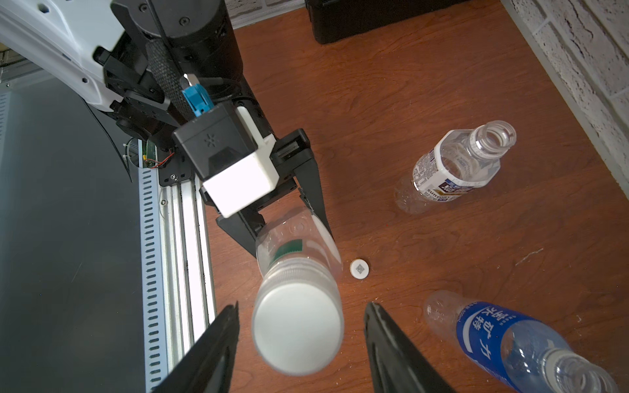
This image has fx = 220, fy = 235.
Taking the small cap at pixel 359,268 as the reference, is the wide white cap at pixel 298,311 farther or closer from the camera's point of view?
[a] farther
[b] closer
[b] closer
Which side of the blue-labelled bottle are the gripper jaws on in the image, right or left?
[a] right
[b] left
[b] left
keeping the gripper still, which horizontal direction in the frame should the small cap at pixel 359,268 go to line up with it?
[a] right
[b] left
[b] left
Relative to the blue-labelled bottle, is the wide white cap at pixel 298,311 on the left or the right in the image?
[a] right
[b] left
[b] left
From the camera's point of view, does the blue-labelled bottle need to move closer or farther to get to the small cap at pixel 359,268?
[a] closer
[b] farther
[b] farther
